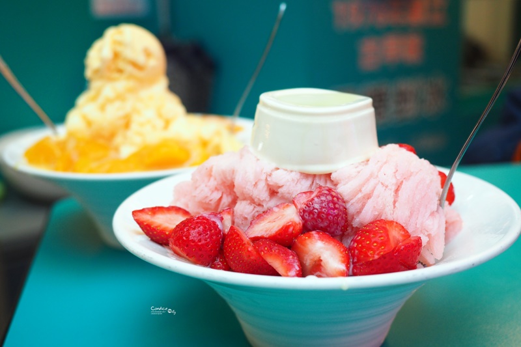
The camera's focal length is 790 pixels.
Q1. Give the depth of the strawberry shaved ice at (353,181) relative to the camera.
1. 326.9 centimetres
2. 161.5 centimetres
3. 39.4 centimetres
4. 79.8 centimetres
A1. 3. 39.4 centimetres

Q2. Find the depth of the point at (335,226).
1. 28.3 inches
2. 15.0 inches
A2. 2. 15.0 inches

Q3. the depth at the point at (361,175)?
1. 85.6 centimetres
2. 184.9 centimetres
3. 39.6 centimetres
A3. 3. 39.6 centimetres

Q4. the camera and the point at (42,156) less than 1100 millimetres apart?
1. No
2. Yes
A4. 2. Yes

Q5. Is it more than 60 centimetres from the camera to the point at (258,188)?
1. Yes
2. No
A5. 2. No

